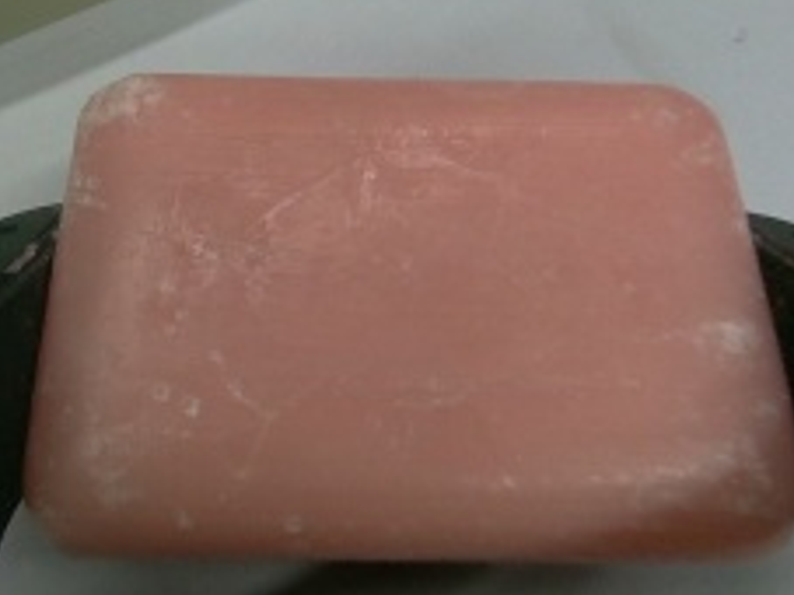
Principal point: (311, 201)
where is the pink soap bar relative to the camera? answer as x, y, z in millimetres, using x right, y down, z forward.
(9, 14, 71)
